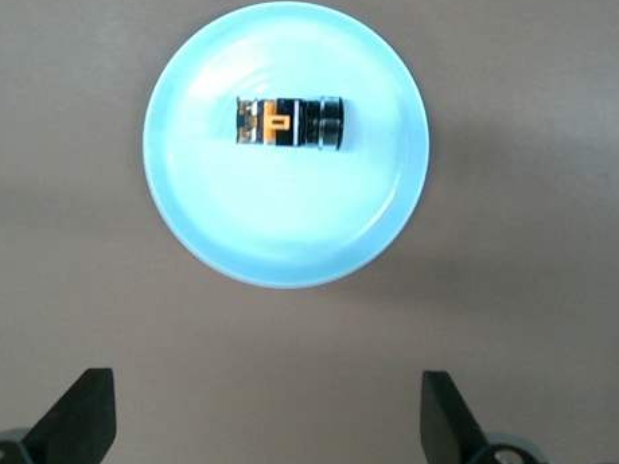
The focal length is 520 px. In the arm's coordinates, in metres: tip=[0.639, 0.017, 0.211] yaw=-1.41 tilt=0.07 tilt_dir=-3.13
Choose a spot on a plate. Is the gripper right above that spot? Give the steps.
Plate: pixel (271, 238)
Going straight down, the gripper lands at: (288, 248)
Error right in the image ≈ -0.011 m
Error up in the image ≈ 0.007 m
Image right, in the arm's axes = (cos(yaw), sin(yaw)) = (cos(-1.41), sin(-1.41)) = (0.160, -0.987)
Image up, in the arm's axes = (-sin(yaw), cos(yaw)) = (0.987, 0.160)
Move = error right * image right + error up * image up = -0.011 * (0.160, -0.987) + 0.007 * (0.987, 0.160) = (0.005, 0.012) m
New position = tip + move = (0.639, 0.017) + (0.005, 0.012) = (0.644, 0.029) m
Length of the move = sqrt(0.005^2 + 0.012^2) = 0.013 m
Lined up (within 0.02 m)? 0.013 < 0.02, so yes
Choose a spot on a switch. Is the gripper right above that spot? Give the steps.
Switch: pixel (289, 124)
Going straight down, the gripper lands at: (288, 248)
Error right in the image ≈ 0.005 m
Error up in the image ≈ 0.085 m
Image right, in the arm's axes = (cos(yaw), sin(yaw)) = (cos(-1.41), sin(-1.41)) = (0.160, -0.987)
Image up, in the arm's axes = (-sin(yaw), cos(yaw)) = (0.987, 0.160)
Move = error right * image right + error up * image up = 0.005 * (0.160, -0.987) + 0.085 * (0.987, 0.160) = (0.085, 0.009) m
New position = tip + move = (0.639, 0.017) + (0.085, 0.009) = (0.724, 0.026) m
Length of the move = sqrt(0.085^2 + 0.009^2) = 0.085 m
Lined up (within 0.02 m)? 0.085 >= 0.02, so no
